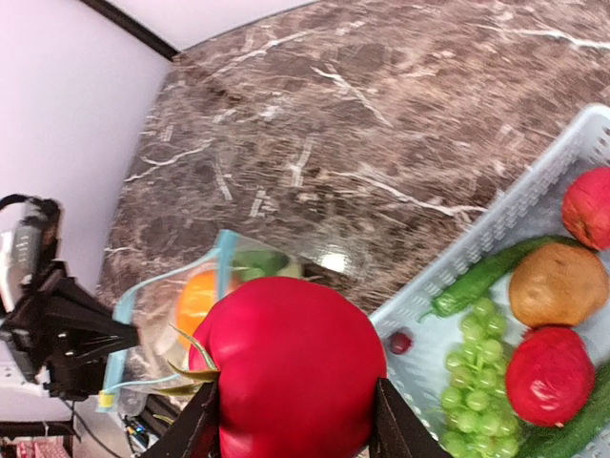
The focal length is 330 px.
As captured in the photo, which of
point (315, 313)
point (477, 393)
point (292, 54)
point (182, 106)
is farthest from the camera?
point (182, 106)

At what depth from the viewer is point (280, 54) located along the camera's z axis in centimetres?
49.1

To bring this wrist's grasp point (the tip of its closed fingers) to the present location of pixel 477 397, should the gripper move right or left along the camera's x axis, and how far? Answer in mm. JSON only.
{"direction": "right", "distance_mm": 143}

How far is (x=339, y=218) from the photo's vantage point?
1.174ft

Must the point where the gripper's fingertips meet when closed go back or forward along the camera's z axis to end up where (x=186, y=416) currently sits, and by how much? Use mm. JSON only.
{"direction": "back", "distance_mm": 24}

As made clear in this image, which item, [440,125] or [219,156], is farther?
[219,156]

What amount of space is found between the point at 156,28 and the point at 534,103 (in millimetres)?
813

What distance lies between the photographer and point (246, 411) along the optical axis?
73 mm

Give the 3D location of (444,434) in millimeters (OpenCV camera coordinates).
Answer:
(124, 172, 217)

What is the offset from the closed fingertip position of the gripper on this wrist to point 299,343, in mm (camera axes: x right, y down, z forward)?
(1, -22, -10)

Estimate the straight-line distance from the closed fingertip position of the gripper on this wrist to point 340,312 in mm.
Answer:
30

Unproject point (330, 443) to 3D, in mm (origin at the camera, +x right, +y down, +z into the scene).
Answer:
(9, 56, 73)

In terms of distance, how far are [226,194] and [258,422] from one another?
16.40 inches

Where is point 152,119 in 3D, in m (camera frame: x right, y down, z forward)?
(-0.333, -0.253, 0.676)

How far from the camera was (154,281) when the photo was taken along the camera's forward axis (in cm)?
51.0

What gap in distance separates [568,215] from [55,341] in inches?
16.86

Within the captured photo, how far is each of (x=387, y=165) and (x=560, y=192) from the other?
7.32 inches

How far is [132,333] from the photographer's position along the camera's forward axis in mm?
226

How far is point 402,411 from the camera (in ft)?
0.24

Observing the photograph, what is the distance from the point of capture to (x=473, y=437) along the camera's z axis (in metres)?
0.20

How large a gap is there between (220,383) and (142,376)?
497 millimetres

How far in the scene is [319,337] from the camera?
8.6cm

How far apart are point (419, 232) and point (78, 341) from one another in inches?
12.90

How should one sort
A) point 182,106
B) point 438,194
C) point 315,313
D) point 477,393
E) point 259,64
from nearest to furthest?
point 315,313 < point 477,393 < point 438,194 < point 259,64 < point 182,106

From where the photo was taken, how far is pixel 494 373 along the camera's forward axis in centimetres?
21.0

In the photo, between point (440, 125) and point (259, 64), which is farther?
point (259, 64)

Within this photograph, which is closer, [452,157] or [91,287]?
[452,157]
